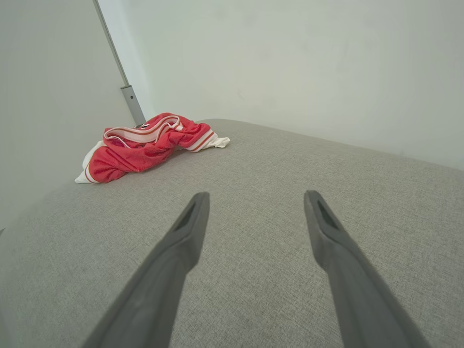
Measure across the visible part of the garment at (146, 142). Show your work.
Physical span: about 22.4 cm
Edges: (82, 162), (208, 125)
Span in pixels = sqrt((208 - 82)^2 + (162 - 125)^2) = 131 px
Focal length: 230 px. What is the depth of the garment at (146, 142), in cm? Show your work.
Distance = focal length * physical span / span in pixels = 230 * 22.4 / 131 = 39.3 cm
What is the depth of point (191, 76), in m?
0.80
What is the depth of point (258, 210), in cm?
27.4
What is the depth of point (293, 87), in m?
0.59
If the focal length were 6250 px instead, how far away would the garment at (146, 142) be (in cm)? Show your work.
Distance = focal length * physical span / span in pixels = 6250 * 22.4 / 131 = 1068.7 cm
